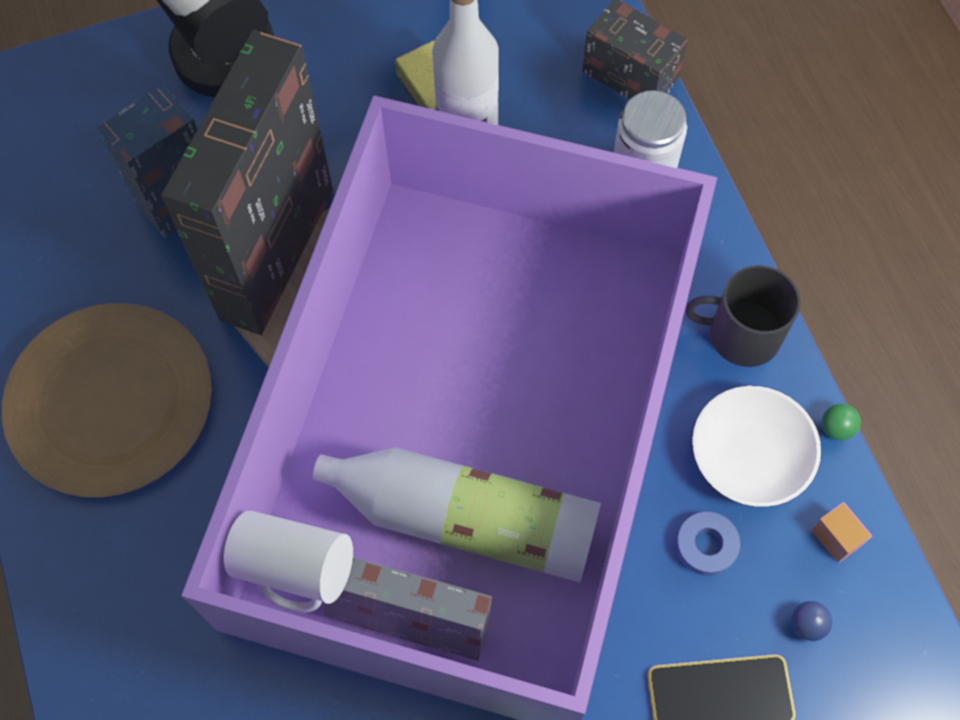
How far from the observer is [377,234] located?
5.086ft

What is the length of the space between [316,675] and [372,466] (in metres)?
0.23

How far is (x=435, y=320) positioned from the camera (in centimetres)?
150.3

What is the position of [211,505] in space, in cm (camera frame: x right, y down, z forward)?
(-30.4, 16.5, 141.7)

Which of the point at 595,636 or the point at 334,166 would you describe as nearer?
the point at 595,636

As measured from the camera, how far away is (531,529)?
131.2 centimetres

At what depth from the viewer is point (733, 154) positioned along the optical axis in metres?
2.46

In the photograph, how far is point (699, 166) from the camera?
5.218 ft

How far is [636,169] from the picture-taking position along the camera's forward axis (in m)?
1.39

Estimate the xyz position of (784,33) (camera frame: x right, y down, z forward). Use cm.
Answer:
(62.8, -67.4, 257.9)

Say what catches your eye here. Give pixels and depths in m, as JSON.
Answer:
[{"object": "jar", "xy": [652, 128], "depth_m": 1.479}, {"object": "mug", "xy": [755, 309], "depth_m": 1.506}]

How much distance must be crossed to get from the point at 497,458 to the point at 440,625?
230mm

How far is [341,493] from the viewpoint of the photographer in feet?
4.65

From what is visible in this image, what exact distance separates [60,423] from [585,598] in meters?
0.64

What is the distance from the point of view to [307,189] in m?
1.48

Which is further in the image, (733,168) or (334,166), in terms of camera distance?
(733,168)

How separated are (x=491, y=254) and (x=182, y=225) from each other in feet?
1.34

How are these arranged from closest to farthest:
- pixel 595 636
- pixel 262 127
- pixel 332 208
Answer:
1. pixel 595 636
2. pixel 262 127
3. pixel 332 208
